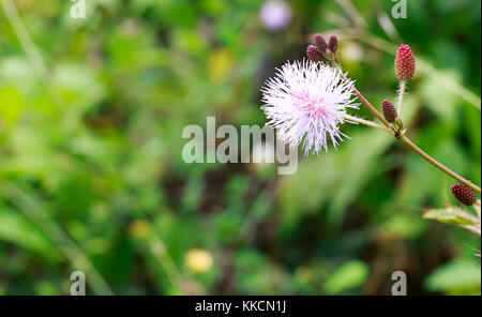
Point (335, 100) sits 17.3 centimetres from the camera.
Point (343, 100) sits 17.3 centimetres from the camera.
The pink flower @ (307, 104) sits 17.7 centimetres from the camera.
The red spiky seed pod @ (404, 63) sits 16.7 centimetres from the camera.
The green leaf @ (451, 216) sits 18.6 centimetres from the camera.
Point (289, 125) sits 17.8 centimetres from the camera.
